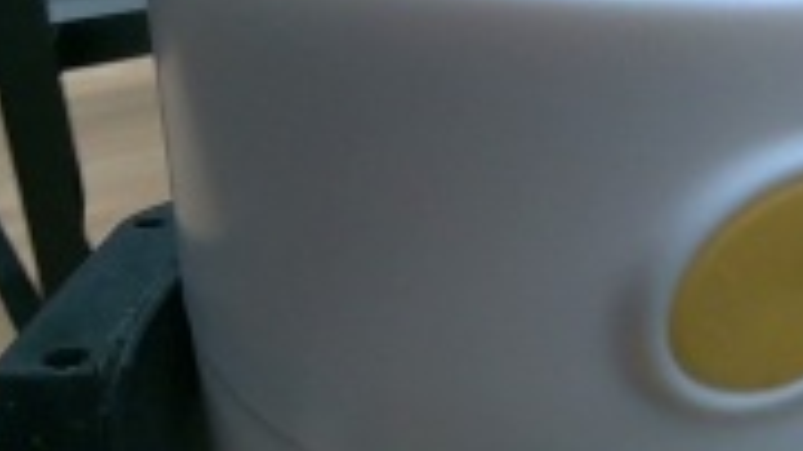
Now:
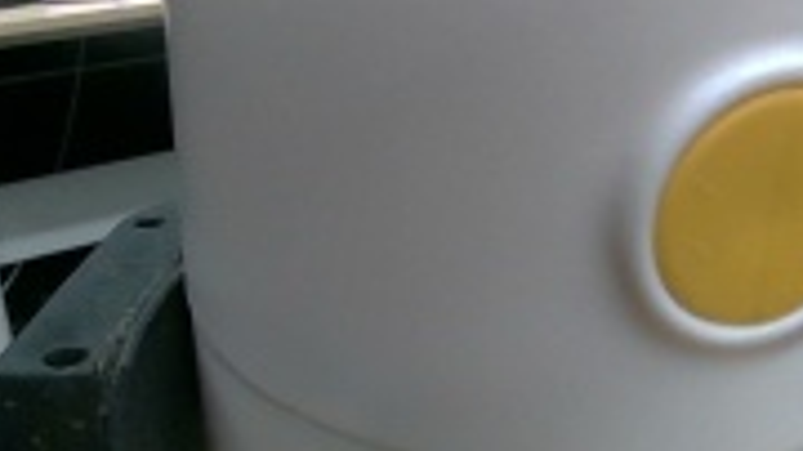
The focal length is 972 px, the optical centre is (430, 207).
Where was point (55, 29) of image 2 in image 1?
out of view
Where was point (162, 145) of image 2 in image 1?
out of view
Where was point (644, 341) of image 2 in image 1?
moved
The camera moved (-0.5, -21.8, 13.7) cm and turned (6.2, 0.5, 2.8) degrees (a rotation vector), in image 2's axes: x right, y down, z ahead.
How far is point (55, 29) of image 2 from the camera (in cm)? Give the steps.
Match in image 1: out of view, so can't triangulate
Estimated depth ~ 132.4 cm
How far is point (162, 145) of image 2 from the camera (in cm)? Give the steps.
Match in image 1: out of view, so can't triangulate
Estimated depth ~ 195.7 cm
